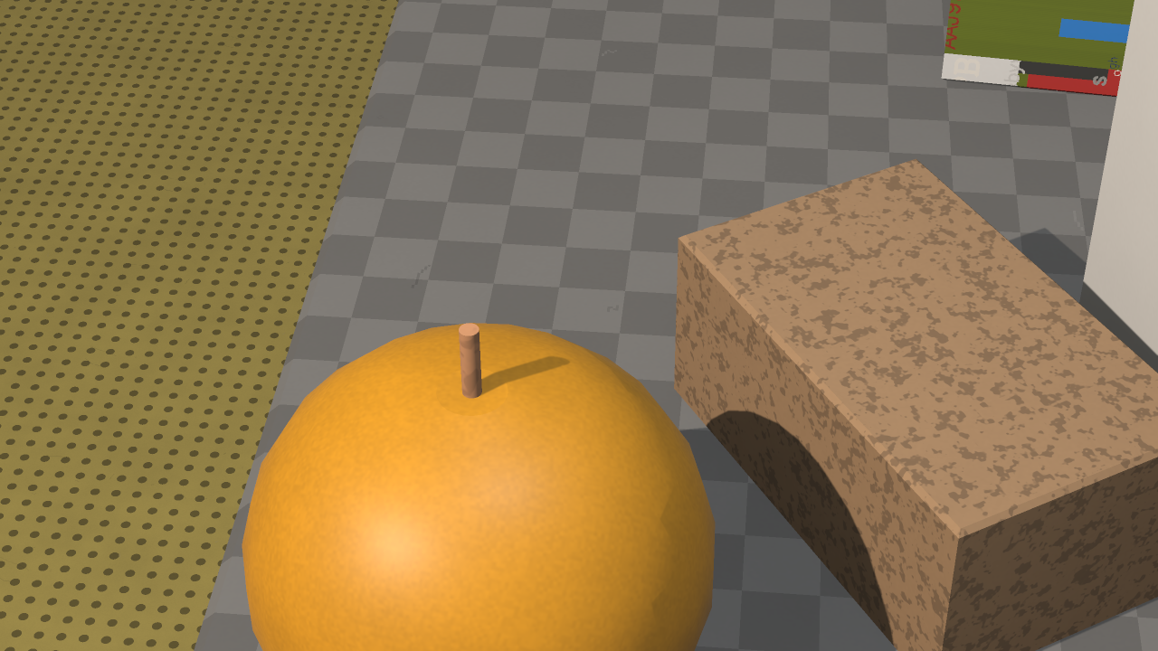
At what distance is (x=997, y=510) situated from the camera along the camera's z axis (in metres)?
0.29

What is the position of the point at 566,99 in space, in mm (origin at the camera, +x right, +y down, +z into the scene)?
(-2, -45, 424)

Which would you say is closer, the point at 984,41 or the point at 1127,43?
the point at 1127,43

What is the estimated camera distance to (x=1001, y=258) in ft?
1.08

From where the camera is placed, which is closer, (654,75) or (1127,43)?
(1127,43)

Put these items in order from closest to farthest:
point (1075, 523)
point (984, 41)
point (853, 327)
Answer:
point (1075, 523), point (853, 327), point (984, 41)

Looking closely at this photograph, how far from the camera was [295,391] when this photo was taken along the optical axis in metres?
0.36

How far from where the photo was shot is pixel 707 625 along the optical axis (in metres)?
0.32

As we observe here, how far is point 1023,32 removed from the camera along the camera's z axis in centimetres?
41.7

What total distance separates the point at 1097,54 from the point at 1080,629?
0.475 ft

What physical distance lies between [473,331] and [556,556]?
29mm

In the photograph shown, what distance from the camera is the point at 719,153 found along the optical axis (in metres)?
0.41

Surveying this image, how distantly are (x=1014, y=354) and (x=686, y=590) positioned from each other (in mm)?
71

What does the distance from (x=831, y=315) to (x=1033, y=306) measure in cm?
3.0

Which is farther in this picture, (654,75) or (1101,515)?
(654,75)

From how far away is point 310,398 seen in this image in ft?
0.92

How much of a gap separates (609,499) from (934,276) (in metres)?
0.09

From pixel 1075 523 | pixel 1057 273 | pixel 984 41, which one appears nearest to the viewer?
pixel 1075 523

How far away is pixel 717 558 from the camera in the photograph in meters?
0.33

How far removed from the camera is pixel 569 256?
384 millimetres

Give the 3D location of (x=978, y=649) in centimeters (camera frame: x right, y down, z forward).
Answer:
(5.6, 4.6, 30.3)

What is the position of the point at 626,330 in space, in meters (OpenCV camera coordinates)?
(0.008, 0.001, 0.368)

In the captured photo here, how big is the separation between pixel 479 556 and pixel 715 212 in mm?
151
